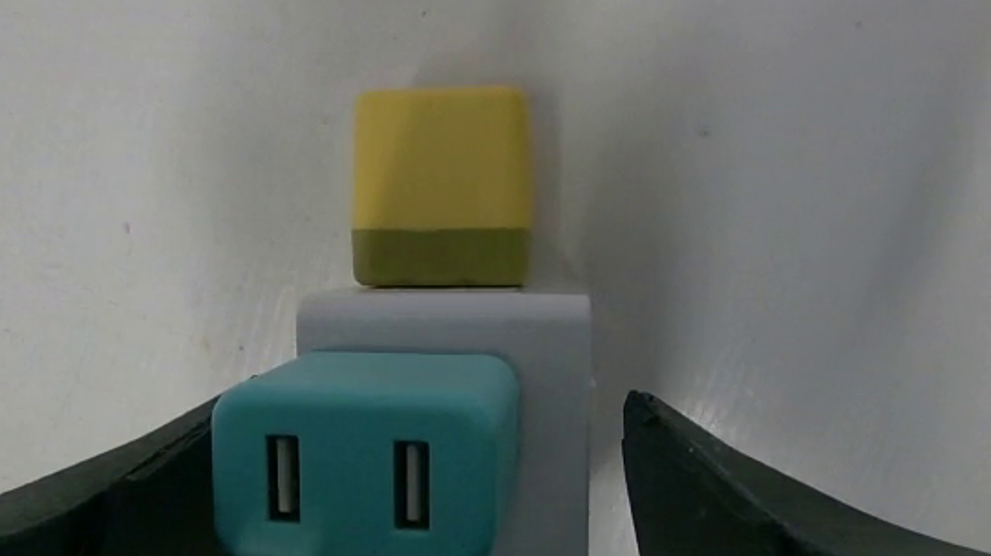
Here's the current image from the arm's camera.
Measured sideways from the fingers, the position of the teal plug located at [357, 459] is 9 millimeters to the left.
